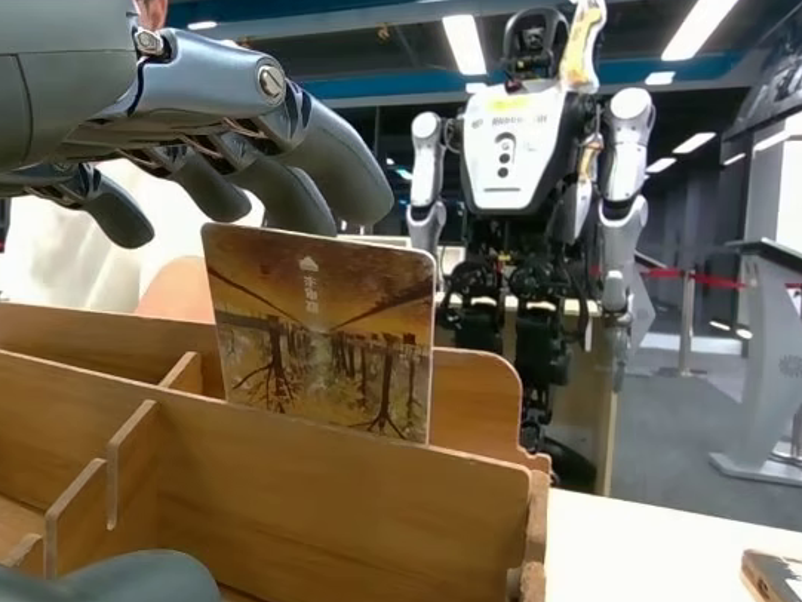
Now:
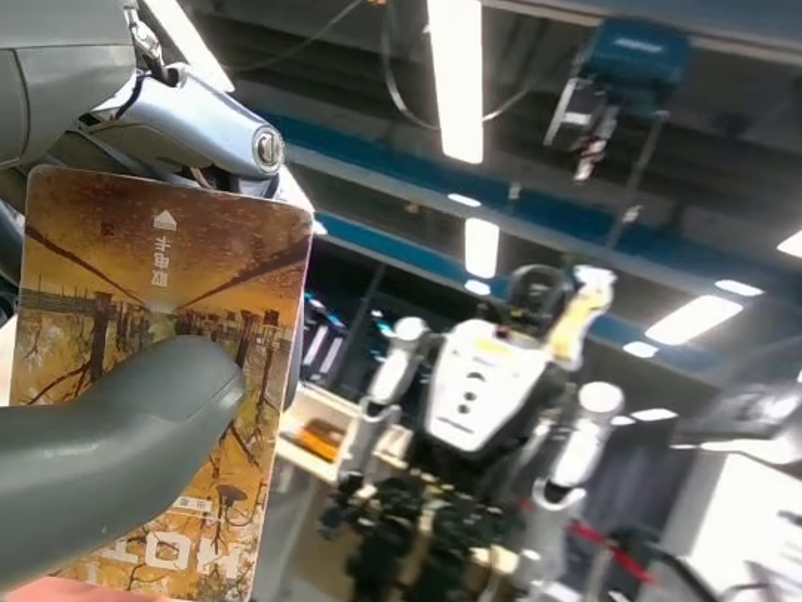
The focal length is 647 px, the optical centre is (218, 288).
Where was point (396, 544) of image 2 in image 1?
[488, 322]
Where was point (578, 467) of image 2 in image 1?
[630, 179]
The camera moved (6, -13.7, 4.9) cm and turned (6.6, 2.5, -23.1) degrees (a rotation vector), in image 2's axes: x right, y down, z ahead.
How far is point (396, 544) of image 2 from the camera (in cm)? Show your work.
Same point in image 1: (488, 322)
Lens distortion: small
Corrected for the turn = (488, 322) rotated by (-6.6, -2.5, 23.1) degrees = (412, 493)
Disparity in y = 493 - 544 = -51 px
Pixels from centre = 493 - 288 = 205 px
Depth = (focal length * move down - pixels from centre * move ahead) / disparity = (647 * (-13.7) - 205 * 4.9) / (-51) = (-8863.9 - 1004.5) / (-51) = -9868.4 / (-51) = 193.5 cm
